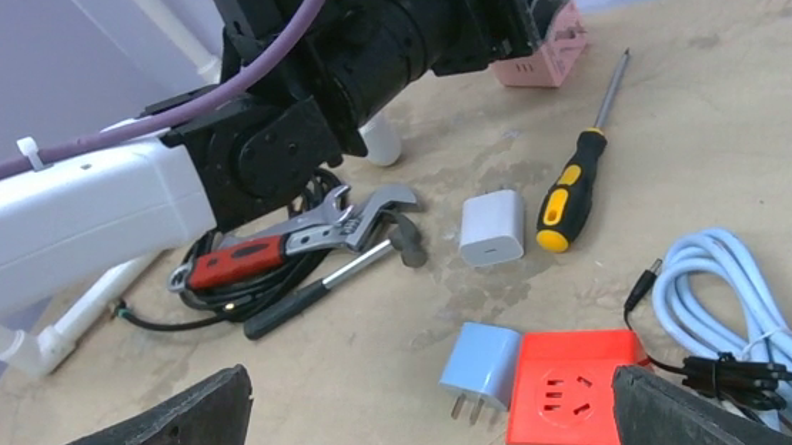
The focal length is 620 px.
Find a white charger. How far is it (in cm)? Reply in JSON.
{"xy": [493, 226], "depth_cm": 41.8}
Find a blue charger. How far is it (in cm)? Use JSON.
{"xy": [477, 362], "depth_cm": 36.2}
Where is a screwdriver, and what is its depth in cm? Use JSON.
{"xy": [572, 186], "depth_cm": 40.4}
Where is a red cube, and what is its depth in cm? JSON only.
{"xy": [572, 407], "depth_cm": 28.4}
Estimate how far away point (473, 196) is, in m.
0.483
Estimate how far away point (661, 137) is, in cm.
42.8
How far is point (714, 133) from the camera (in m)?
0.410
